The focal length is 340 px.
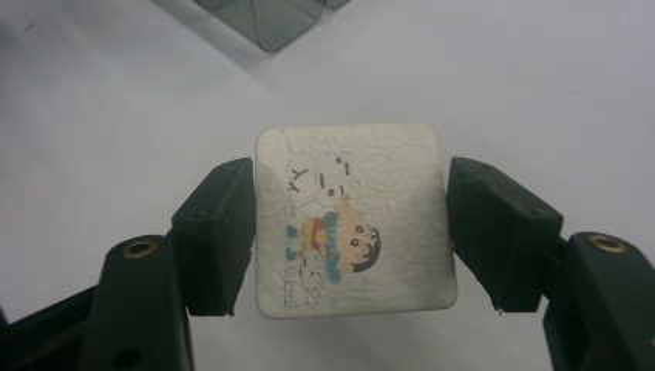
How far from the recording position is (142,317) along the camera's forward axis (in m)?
0.051

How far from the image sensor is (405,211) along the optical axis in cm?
8.9

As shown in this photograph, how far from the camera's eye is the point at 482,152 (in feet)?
0.624

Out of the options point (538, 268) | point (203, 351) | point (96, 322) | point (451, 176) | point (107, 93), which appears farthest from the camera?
point (107, 93)

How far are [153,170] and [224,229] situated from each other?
127 mm

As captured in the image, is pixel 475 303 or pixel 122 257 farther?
pixel 475 303

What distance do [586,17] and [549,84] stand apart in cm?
8.4

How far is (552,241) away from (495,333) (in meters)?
0.099

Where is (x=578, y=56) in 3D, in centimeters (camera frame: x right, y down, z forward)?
(17.4, -8.9, 23.0)

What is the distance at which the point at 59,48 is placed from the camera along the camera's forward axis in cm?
21.4

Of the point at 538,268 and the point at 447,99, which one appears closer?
the point at 538,268

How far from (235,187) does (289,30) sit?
17.0 centimetres

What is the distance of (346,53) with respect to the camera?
0.223m

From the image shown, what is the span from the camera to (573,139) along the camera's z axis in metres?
0.197

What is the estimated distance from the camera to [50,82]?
0.658 feet

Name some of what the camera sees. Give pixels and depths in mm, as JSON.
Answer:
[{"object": "white square tile", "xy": [356, 221], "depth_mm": 88}]

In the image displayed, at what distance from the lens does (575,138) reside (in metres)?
0.198

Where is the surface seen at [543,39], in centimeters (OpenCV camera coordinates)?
(15.4, -10.4, 23.7)
